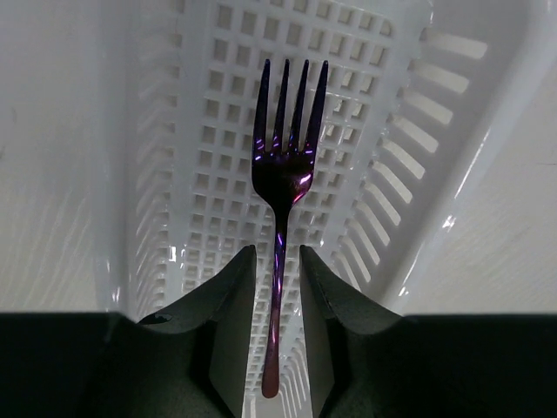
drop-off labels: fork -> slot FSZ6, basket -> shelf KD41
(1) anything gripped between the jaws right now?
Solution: No, nothing gripped
(2) Pick the farther one: pixel (x=421, y=300) or the purple fork @ (x=283, y=166).
Solution: Pixel (x=421, y=300) is further away.
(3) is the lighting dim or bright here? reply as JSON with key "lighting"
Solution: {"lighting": "dim"}
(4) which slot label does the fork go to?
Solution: Slot FSZ6
(5) Depth estimate for the white basket @ (x=210, y=174), please.
Solution: Its depth is about 5.2 inches.
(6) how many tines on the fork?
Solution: Four tines
